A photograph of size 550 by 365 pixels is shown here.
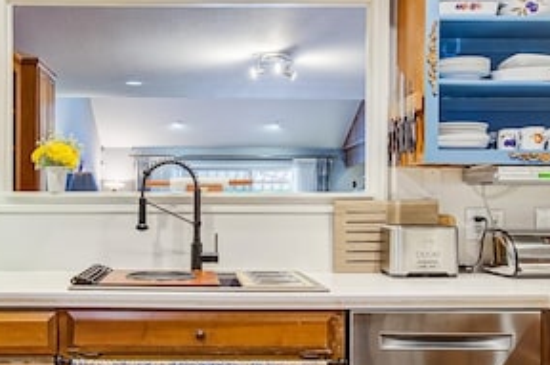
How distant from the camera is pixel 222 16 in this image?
4.07 m

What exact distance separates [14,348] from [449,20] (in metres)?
1.91

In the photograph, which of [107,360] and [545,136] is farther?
[545,136]

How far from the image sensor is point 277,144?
8.25 metres

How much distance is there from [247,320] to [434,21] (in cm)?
129

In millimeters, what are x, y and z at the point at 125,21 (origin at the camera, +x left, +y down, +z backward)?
(968, -1022, -3997)

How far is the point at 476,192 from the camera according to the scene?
275 cm

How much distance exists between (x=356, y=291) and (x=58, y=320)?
94cm

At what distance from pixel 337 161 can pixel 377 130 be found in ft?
17.8

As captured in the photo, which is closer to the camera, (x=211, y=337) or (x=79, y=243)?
(x=211, y=337)

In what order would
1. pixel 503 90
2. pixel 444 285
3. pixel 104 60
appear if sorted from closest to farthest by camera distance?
pixel 444 285
pixel 503 90
pixel 104 60

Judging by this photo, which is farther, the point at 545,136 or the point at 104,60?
the point at 104,60

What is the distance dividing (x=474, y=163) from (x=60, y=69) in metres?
3.56

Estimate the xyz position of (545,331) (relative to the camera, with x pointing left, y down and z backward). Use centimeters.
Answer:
(-81, 46, -206)

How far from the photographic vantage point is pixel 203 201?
2.60 metres

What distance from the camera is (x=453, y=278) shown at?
2.40 m

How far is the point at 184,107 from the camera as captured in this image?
725 centimetres

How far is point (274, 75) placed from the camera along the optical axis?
5488 mm

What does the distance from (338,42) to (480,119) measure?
2254mm

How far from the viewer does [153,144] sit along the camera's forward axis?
7.51m

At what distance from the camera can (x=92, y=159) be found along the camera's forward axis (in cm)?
718

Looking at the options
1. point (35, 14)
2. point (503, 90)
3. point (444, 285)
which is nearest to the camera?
point (444, 285)

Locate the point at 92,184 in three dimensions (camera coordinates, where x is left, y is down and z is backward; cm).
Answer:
(87, 1, -290)
